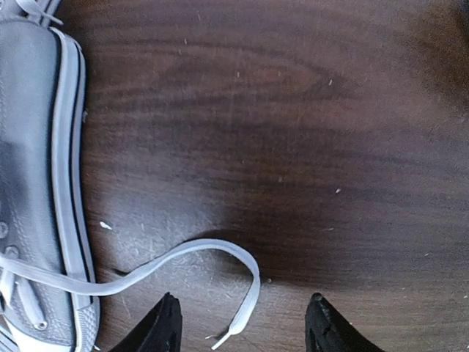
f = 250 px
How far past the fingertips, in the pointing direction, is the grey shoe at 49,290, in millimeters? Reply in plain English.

In the gripper's forward direction, the gap from the tips to the grey shoe at 49,290 measures 8 millimeters.

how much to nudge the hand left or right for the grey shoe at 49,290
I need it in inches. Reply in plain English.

To be in line with the grey shoe at 49,290, the fingertips should slide 4.5 inches to the left.

